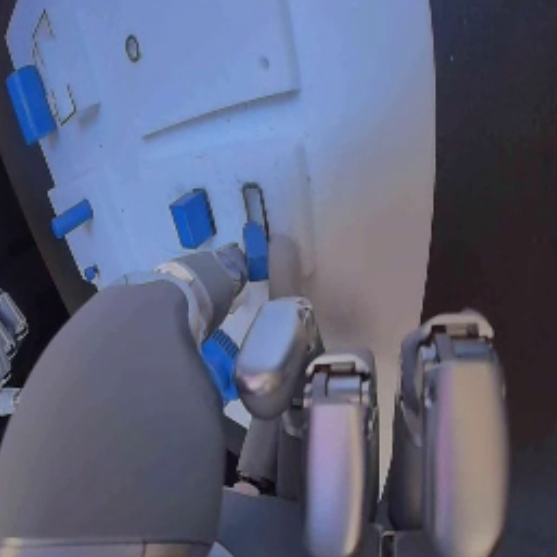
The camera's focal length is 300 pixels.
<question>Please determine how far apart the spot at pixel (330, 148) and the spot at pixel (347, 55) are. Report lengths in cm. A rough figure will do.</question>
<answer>3 centimetres</answer>
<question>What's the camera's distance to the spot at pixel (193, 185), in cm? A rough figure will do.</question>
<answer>16 centimetres</answer>
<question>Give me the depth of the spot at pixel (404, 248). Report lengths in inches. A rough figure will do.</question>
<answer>5 inches</answer>
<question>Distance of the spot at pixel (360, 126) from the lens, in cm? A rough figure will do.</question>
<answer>11 centimetres</answer>
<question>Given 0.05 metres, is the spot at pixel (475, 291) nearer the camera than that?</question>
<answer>No</answer>
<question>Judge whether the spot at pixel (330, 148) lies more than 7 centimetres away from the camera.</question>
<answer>Yes</answer>
